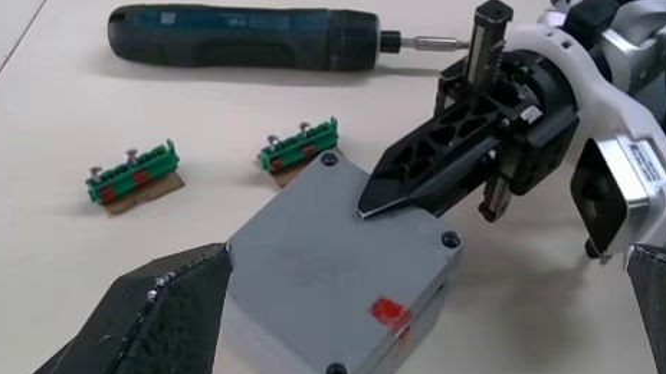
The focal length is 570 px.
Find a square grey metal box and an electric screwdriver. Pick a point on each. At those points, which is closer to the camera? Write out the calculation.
Square grey metal box: at (335, 294), depth ≈ 20.0 cm
Electric screwdriver: at (156, 35), depth ≈ 35.8 cm
Comparison: 20.0 < 35.8
Answer: square grey metal box
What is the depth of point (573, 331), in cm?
27.6
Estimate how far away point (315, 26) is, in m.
0.361
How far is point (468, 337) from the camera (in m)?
0.270
